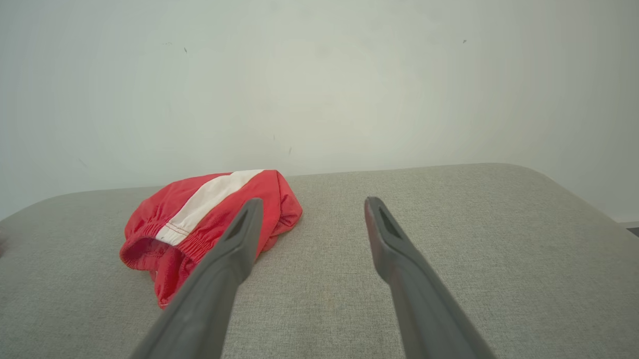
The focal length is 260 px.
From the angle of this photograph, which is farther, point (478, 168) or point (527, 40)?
point (527, 40)

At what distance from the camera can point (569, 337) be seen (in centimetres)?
17.3

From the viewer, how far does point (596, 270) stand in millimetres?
222

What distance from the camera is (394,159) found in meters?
0.624

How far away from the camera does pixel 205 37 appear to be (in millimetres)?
552

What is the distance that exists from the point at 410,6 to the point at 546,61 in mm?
304

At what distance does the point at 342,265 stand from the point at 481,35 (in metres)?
0.540

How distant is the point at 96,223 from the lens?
0.394 metres

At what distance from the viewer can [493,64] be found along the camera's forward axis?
1.727ft

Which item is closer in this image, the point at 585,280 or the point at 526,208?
the point at 585,280

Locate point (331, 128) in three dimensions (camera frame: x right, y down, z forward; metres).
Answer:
(0.029, -0.119, 0.606)

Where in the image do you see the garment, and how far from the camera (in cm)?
(197, 215), 25.2 cm

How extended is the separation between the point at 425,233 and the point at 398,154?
355mm

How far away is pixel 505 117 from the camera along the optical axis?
1.853 feet

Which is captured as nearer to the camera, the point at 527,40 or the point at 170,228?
the point at 170,228

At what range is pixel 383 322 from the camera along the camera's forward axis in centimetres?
20.5

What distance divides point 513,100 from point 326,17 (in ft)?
1.419

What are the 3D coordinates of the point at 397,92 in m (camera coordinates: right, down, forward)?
(0.169, -0.189, 0.565)
